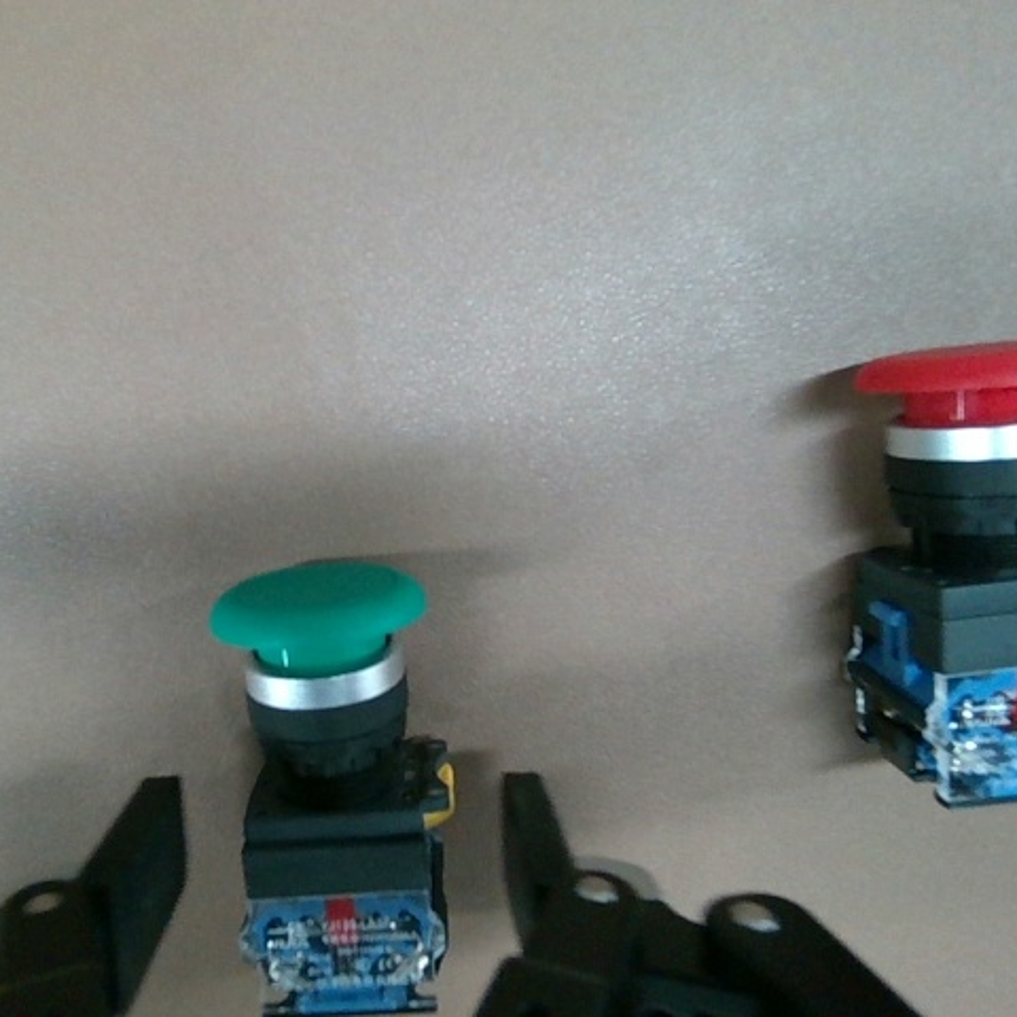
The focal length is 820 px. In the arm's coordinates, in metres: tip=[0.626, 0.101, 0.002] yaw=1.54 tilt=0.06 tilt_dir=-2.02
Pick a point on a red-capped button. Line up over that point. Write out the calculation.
Red-capped button: at (994, 382)
Going straight down, the gripper lands at: (340, 810)
Gap right in the picture ≈ 0.109 m
Gap up in the picture ≈ 0.082 m
Picture right, in the arm's axes = (cos(yaw), sin(yaw)) = (cos(1.54), sin(1.54)) = (0.031, 1.000)
Picture up, in the arm's axes = (-sin(yaw), cos(yaw)) = (-1.000, 0.031)
Move = gap right · picture right + gap up · picture up = 0.109 · (0.031, 1.000) + 0.082 · (-1.000, 0.031) = (-0.079, 0.112) m
Goal = tip + move = (0.626, 0.101) + (-0.079, 0.112) = (0.547, 0.213) m
Distance to move = √((-0.079)² + 0.112²) = 0.137 m
Lined up already (within 0.02 m)? 0.137 ≥ 0.02, so no
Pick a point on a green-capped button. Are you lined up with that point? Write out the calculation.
Green-capped button: at (316, 619)
Going straight down, the gripper lands at: (340, 810)
Gap right in the picture ≈ 0.000 m
Gap up in the picture ≈ 0.044 m
Picture right, in the arm's axes = (cos(yaw), sin(yaw)) = (cos(1.54), sin(1.54)) = (0.031, 1.000)
Picture up, in the arm's axes = (-sin(yaw), cos(yaw)) = (-1.000, 0.031)
Move = gap right · picture right + gap up · picture up = 0.000 · (0.031, 1.000) + 0.044 · (-1.000, 0.031) = (-0.044, 0.001) m
Goal = tip + move = (0.626, 0.101) + (-0.044, 0.001) = (0.582, 0.102) m
Distance to move = √((-0.044)² + 0.001²) = 0.044 m
Lined up (within 0.02 m)? 0.044 ≥ 0.02, so no
